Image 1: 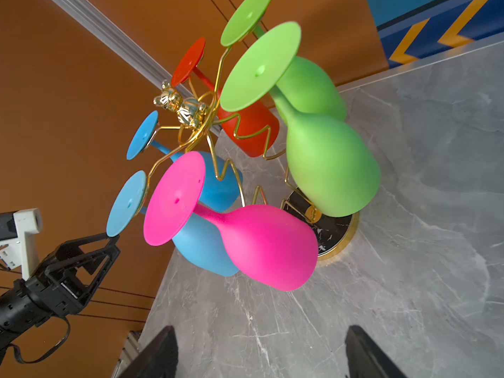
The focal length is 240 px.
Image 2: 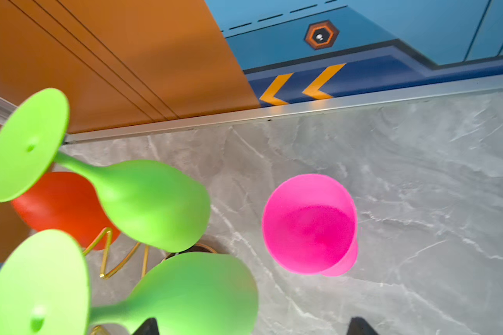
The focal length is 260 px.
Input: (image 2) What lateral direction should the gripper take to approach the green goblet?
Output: left
